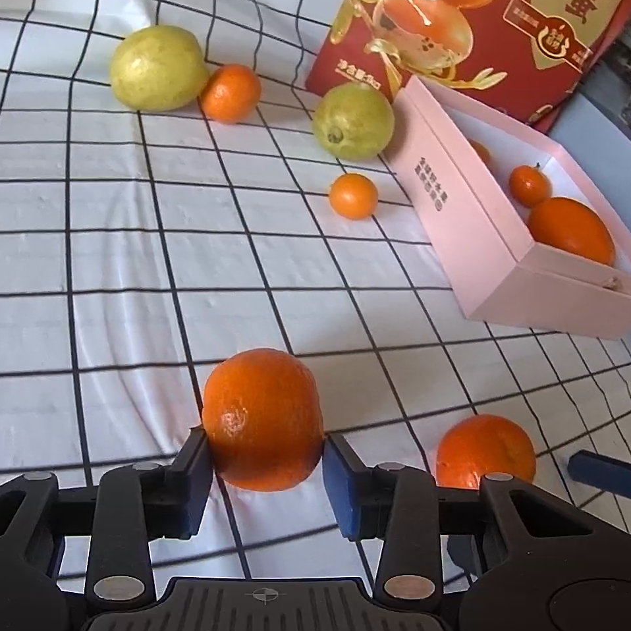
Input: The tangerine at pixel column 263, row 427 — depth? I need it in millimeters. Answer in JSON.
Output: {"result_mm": 132}
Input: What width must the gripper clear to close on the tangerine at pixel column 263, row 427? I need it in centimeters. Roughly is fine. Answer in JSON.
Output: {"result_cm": 3}
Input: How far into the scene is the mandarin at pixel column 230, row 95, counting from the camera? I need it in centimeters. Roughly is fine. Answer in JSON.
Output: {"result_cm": 30}
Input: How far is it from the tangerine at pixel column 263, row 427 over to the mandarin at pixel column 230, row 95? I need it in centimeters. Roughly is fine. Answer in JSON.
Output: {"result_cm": 24}
